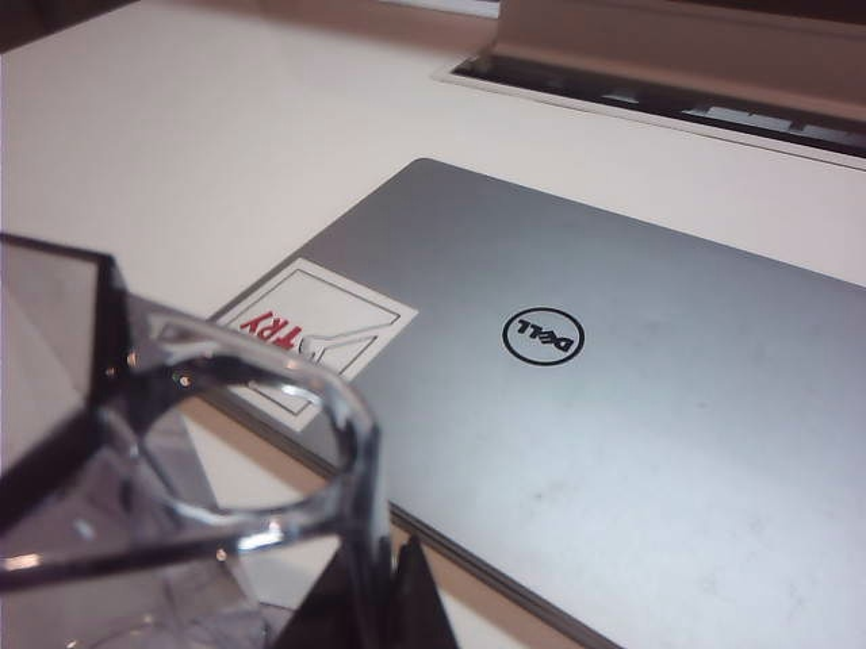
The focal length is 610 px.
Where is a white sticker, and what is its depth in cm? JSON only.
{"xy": [311, 311], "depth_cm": 33.0}
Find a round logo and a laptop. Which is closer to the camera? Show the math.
Round logo: at (545, 337), depth ≈ 30.5 cm
Laptop: at (617, 402), depth ≈ 27.4 cm
Depths: 27.4 < 30.5
Closer: laptop
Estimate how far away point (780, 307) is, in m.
0.308
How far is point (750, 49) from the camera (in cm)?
51.1
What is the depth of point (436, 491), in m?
0.249
